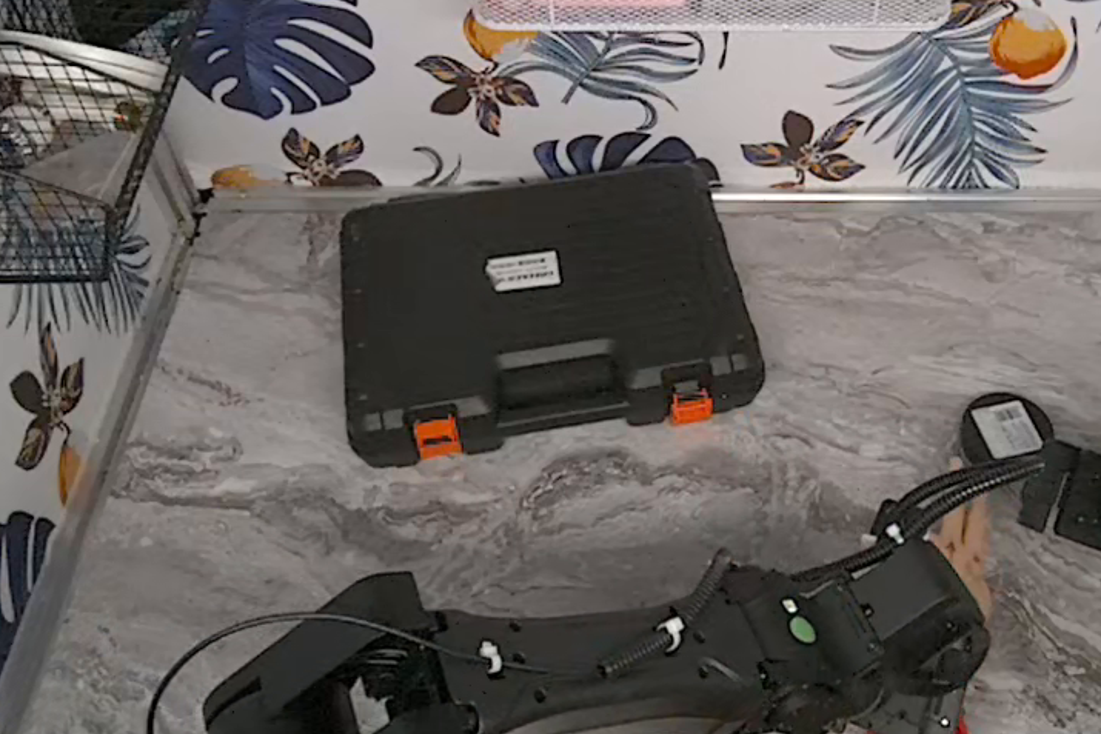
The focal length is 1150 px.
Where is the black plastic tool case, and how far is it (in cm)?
(473, 319), 108.2 cm
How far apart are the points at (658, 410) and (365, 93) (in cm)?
46.7
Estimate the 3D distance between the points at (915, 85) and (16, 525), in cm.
93.0
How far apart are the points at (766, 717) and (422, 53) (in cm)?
78.4
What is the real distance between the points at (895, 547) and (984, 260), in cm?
61.0
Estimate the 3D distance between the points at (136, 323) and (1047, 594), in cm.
92.6
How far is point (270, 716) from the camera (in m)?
0.490
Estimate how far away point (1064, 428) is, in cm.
105.1
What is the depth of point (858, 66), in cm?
115.1
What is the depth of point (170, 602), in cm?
96.2
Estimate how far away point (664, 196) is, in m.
1.154
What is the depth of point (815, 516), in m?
1.002
